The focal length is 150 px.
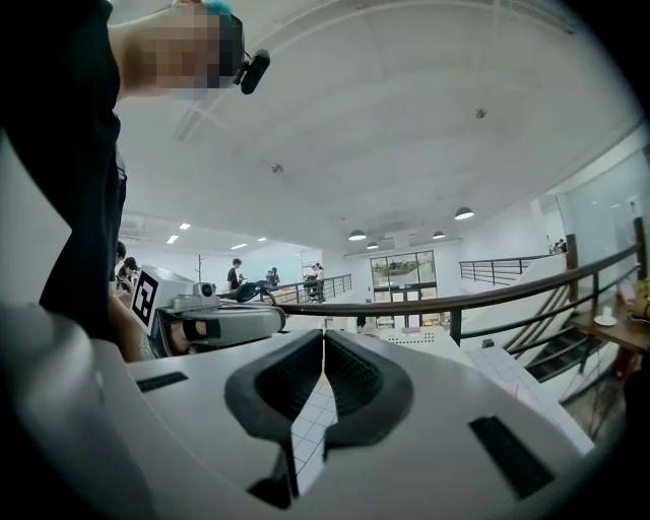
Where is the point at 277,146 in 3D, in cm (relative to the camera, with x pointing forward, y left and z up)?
(240.3, 87.8, 202.4)

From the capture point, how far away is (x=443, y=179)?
346.5cm

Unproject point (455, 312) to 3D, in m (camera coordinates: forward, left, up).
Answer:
(0.660, -0.714, -0.308)

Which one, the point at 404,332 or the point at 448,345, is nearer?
the point at 448,345

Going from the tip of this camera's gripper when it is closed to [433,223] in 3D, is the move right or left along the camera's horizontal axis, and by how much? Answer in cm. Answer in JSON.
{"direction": "right", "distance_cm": 508.9}

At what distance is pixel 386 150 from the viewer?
271.3 cm

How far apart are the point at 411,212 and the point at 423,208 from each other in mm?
490

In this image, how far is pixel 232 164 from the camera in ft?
7.949

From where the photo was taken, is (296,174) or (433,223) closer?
(296,174)

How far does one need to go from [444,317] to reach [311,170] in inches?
334.80

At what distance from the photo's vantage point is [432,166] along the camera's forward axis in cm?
303.4

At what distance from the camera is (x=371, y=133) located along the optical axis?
228.7 cm

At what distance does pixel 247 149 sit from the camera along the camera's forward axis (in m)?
2.283

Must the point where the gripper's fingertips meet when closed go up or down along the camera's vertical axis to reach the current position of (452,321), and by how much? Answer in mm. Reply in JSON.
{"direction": "down", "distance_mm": 309}

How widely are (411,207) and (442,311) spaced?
570.4 cm

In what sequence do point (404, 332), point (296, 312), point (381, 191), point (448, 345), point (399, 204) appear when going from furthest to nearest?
1. point (399, 204)
2. point (381, 191)
3. point (296, 312)
4. point (404, 332)
5. point (448, 345)

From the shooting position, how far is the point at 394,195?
4.529 m

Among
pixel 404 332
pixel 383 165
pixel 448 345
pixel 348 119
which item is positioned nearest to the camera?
pixel 448 345

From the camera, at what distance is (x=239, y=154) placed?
7.681 feet

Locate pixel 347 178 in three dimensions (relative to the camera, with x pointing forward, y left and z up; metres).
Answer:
(3.682, -0.584, 2.021)

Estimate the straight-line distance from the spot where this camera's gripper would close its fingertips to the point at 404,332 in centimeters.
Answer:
62.7

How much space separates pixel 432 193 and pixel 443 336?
5.434m

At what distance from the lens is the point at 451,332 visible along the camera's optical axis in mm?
652

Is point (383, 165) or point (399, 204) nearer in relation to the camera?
point (383, 165)

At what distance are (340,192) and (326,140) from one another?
6.447ft

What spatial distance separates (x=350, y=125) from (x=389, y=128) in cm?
71.2

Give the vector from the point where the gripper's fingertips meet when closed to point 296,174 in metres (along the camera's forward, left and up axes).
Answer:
(3.188, 0.678, 1.976)
